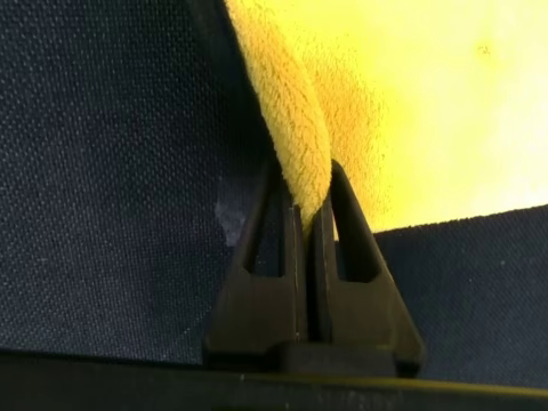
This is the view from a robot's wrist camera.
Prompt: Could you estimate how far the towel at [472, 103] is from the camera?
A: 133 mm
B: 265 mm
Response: A: 133 mm

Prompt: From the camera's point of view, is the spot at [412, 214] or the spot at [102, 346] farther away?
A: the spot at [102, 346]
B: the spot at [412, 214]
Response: B: the spot at [412, 214]

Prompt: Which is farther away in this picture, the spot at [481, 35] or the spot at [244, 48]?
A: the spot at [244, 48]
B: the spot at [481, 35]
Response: B: the spot at [481, 35]

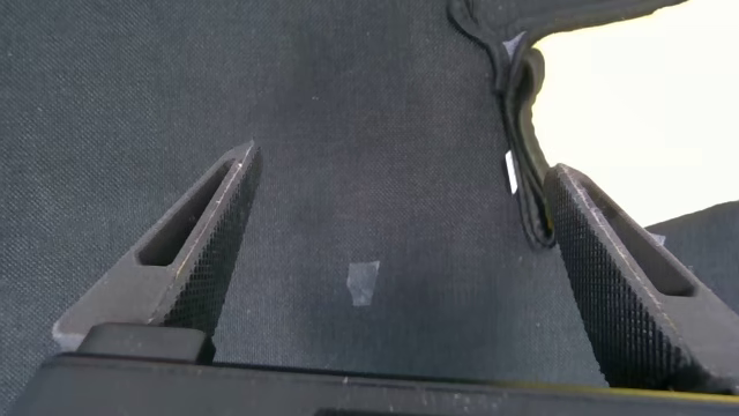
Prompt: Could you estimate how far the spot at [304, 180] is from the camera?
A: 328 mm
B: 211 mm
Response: B: 211 mm

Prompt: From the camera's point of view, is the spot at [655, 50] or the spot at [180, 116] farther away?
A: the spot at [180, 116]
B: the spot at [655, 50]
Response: B: the spot at [655, 50]

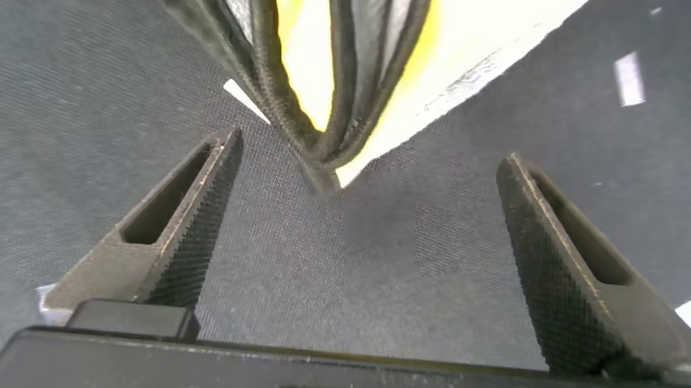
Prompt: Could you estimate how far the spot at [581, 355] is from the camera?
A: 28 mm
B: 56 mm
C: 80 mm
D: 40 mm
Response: C: 80 mm

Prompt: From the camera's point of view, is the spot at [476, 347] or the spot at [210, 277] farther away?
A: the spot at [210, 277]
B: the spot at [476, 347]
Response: B: the spot at [476, 347]

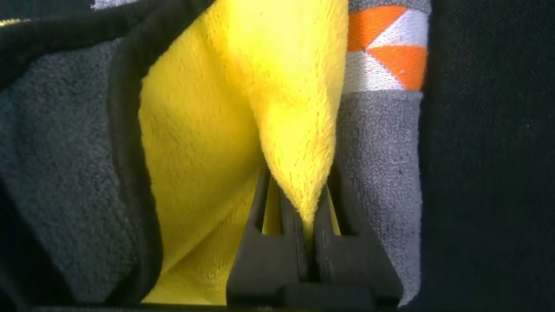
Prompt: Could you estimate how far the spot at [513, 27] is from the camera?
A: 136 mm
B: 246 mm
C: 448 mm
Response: A: 136 mm

